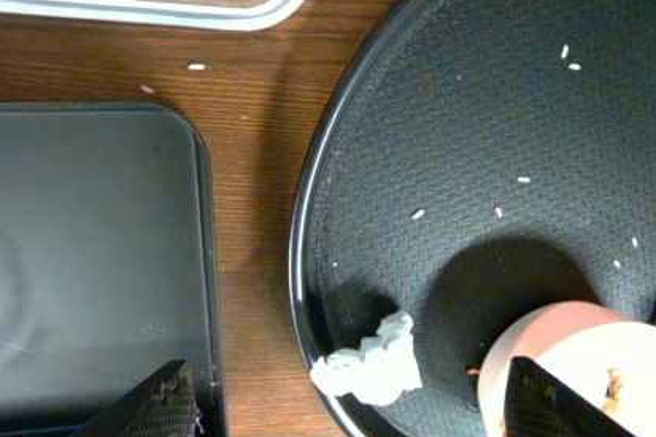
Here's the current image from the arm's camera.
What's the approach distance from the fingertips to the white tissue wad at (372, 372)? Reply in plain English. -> The white tissue wad at (372, 372) lies ahead of the gripper tips, along the gripper axis, by 12.6 cm.
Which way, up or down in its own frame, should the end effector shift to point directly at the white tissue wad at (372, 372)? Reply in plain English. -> To aim directly at the white tissue wad at (372, 372), the end effector must shift, in its own frame, down.
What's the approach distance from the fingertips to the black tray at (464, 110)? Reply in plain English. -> The black tray at (464, 110) lies ahead of the gripper tips, along the gripper axis, by 17.6 cm.
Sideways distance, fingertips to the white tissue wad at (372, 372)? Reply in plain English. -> Centering the tool tip on the white tissue wad at (372, 372) calls for a sideways translation of 1.0 cm right.
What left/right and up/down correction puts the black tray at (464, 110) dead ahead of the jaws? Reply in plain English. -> Relative to where the gripper currently aims, the black tray at (464, 110) lies 5.4 cm right and 0.2 cm up.
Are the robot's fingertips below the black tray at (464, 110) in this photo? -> Yes.
